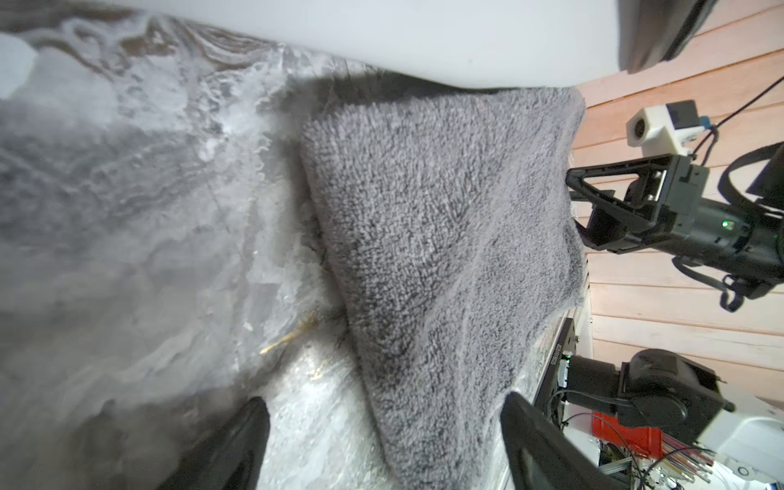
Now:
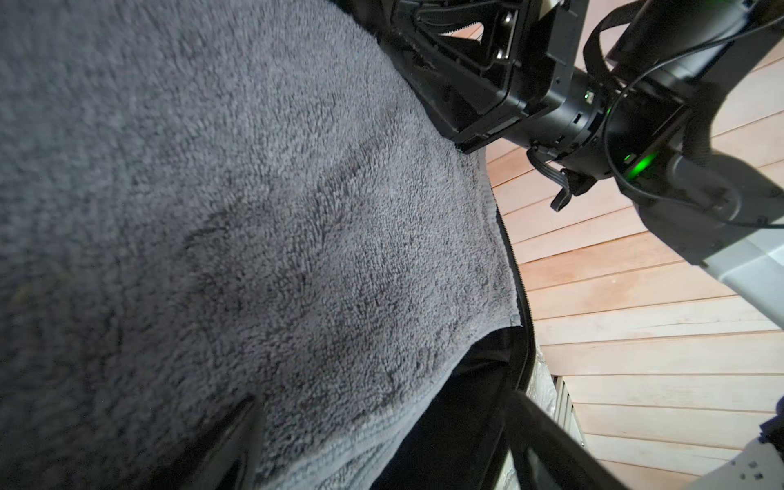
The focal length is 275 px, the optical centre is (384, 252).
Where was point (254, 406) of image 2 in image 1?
moved
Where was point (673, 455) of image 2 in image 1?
[689, 337]
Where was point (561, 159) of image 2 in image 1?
moved
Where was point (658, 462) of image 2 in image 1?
[667, 344]
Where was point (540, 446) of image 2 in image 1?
on the gripper
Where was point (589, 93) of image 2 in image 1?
moved
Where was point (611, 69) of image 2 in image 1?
moved
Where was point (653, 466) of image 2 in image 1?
[661, 347]
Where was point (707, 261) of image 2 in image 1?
out of view
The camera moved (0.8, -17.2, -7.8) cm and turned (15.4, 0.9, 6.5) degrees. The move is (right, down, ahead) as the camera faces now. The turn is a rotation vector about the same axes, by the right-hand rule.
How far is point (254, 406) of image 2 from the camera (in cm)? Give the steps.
Match in image 1: it moved, so can't triangulate
Depth ≈ 8.6 cm
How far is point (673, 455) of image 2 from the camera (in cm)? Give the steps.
Match in image 1: (689, 337)
Lens distortion: small, but non-square pixels can throw off triangulation
Depth ≈ 58.1 cm
